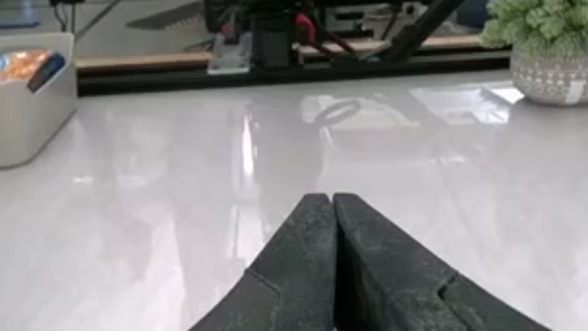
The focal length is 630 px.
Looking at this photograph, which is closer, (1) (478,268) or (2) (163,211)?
(1) (478,268)

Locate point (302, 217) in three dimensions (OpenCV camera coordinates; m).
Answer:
(0.001, 0.008, 0.097)

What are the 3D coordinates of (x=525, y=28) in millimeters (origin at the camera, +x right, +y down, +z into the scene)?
(219, -131, 591)

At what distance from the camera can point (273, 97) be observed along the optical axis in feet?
2.276

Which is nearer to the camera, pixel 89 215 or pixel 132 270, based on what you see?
pixel 132 270

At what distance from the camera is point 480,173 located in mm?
507

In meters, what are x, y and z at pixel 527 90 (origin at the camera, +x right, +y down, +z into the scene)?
(0.232, -0.076, 0.625)

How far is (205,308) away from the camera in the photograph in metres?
0.371

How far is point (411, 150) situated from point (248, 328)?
1.646ft

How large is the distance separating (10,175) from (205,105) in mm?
219

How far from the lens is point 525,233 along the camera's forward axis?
425 mm

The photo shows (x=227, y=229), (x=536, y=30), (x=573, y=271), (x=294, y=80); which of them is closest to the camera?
(x=573, y=271)

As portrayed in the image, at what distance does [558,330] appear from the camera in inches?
13.35

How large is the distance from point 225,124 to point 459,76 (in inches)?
11.28

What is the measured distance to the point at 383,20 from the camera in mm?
979

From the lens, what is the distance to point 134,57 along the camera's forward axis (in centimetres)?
82.8

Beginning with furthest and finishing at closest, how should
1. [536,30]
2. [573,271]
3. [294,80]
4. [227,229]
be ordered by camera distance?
[294,80], [536,30], [227,229], [573,271]

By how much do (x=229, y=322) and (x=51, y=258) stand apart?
401mm

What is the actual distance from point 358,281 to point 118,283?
342mm

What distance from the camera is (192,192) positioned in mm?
503

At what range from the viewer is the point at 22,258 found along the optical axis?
1.413ft

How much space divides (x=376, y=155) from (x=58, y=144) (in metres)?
0.309

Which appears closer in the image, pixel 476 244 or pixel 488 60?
pixel 476 244
